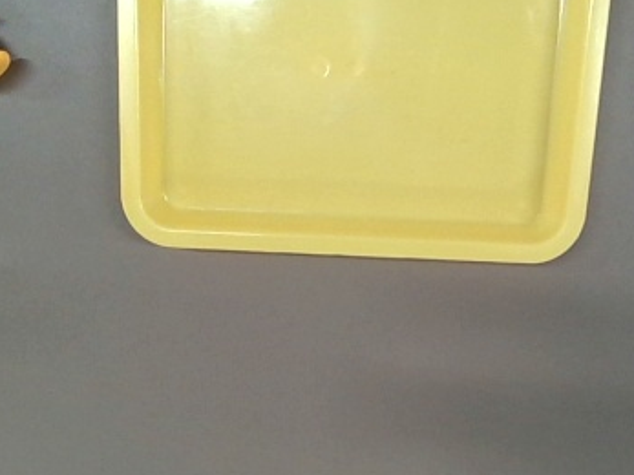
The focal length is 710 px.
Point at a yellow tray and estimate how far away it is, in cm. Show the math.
Pixel: (364, 55)
Opposite edges: (120, 46), (602, 68)
Span in pixels = sqrt((602 - 120)^2 + (68 - 46)^2) = 483 px
Real span: about 33.5 cm
Depth = focal length * real span / span in pixels = 710 * 33.5 / 483 = 49.2 cm
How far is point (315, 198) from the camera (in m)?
0.535
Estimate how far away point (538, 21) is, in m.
0.506
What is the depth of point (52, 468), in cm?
58.4
